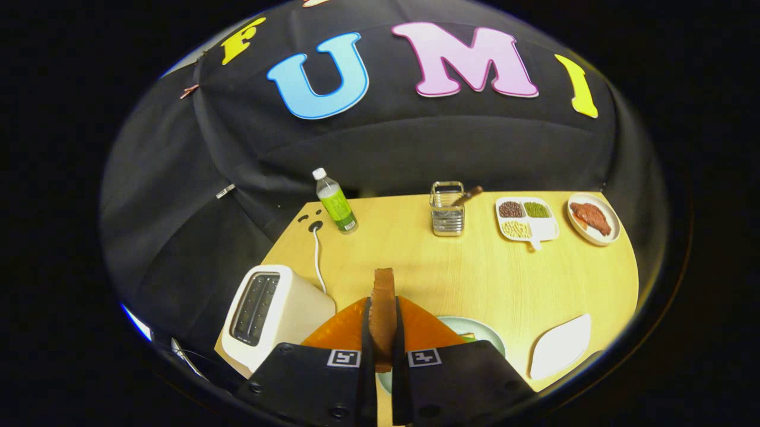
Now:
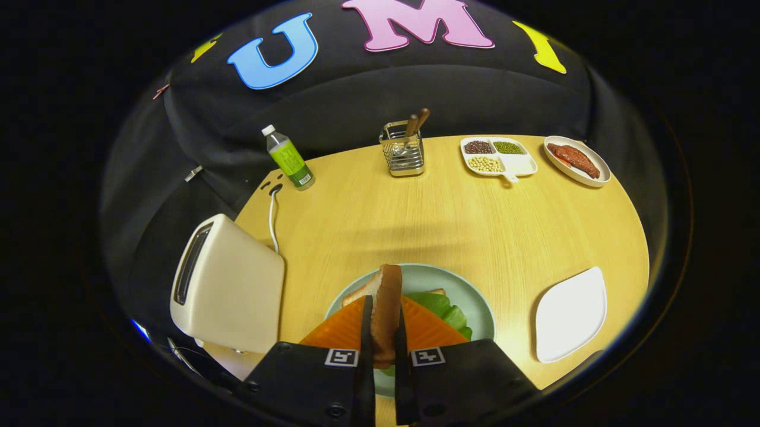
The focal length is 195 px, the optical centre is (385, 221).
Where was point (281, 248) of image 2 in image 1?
[329, 288]
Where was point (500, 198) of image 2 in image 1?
[524, 262]
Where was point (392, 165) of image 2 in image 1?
[437, 226]
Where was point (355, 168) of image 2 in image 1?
[398, 217]
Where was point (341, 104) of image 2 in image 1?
[388, 149]
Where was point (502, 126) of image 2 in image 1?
[531, 178]
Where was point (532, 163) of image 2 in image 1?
[555, 228]
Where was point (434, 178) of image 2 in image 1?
[471, 240]
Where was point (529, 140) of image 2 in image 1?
[555, 198]
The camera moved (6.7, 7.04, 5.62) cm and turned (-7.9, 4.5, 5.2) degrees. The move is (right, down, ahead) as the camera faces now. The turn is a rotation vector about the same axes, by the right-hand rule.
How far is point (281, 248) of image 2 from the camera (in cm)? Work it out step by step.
In image 1: (329, 288)
Lens distortion: too large to triangulate
Depth ≈ 34.9 cm
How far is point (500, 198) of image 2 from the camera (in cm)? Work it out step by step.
In image 1: (524, 262)
Lens distortion: too large to triangulate
Depth ≈ 29.5 cm
